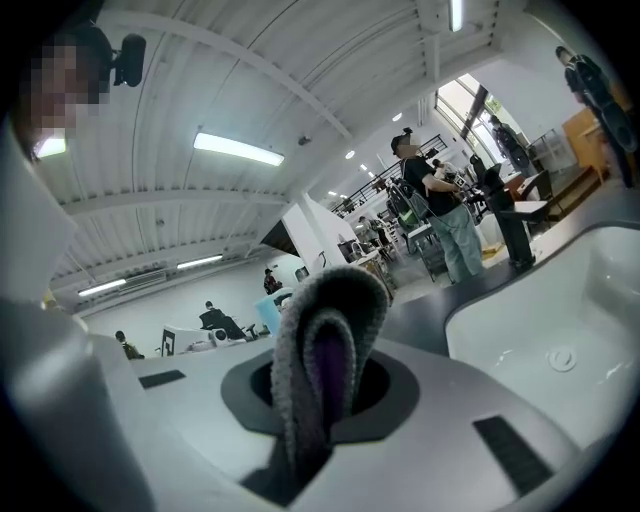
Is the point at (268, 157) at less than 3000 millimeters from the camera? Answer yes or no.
Yes.
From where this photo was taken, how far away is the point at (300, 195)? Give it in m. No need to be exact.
3.17 meters.
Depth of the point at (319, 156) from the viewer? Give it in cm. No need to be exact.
270 centimeters.
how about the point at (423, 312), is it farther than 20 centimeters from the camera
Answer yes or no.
Yes.
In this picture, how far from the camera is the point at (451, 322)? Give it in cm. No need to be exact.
22 centimeters.
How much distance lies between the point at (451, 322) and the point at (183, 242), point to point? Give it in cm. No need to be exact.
425 centimeters.
